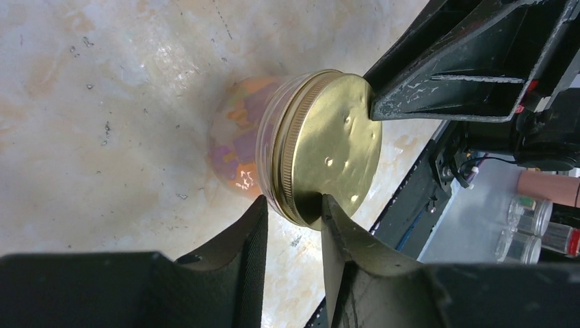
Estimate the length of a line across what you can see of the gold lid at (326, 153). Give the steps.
Physical size ≈ 7.4 cm
Opposite edges: (308, 226), (346, 74)
Apparent size = sqrt((346 - 308)^2 + (226 - 74)^2) = 157 px
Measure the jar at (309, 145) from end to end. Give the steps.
Physical size ≈ 9.9 cm
Opposite edges: (213, 121), (377, 162)
Apparent size = sqrt((377 - 213)^2 + (162 - 121)^2) = 169 px
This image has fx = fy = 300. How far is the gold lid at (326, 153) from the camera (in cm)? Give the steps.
Depth = focal length * physical size / apparent size = 300 * 7.4 / 157 = 14.1 cm
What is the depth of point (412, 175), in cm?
35.2
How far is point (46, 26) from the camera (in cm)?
12.0
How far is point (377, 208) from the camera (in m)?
0.315
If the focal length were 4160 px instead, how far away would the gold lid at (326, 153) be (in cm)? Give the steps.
Depth = focal length * physical size / apparent size = 4160 * 7.4 / 157 = 196.1 cm
